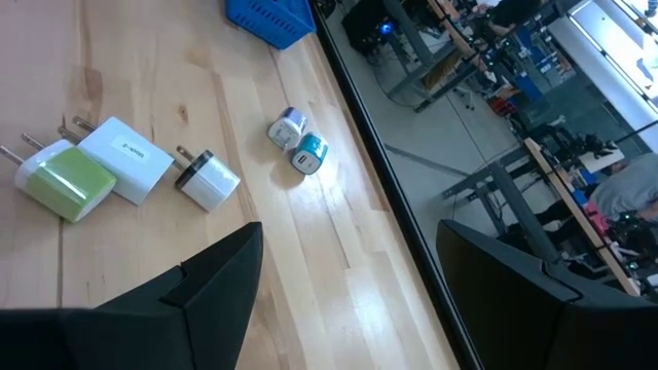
Robot, how far forward along the approach axis is the green charger at (60,178) from your fingertips?

About 0.064 metres.

Is the green charger at (60,178) positioned to the left or right of the gripper in this frame?

Left, no doubt.

Tell me how far the end effector's fingertips are from the white plug at (209,181).

Around 0.159 metres, I'd say.

